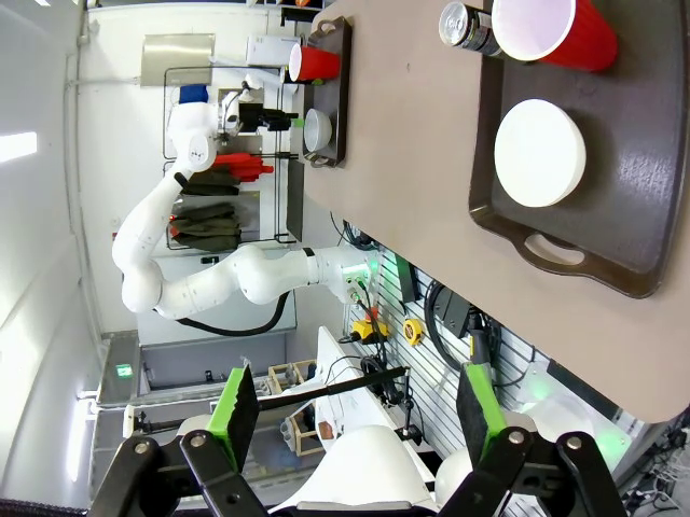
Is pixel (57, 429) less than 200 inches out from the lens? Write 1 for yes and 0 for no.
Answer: 1
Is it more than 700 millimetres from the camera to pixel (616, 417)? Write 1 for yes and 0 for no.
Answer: 0
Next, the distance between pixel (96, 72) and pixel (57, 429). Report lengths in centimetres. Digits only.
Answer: 363.0
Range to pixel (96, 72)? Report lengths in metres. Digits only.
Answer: 3.184
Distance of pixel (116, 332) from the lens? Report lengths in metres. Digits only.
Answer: 4.333
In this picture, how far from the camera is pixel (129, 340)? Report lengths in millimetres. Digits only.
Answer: 4314
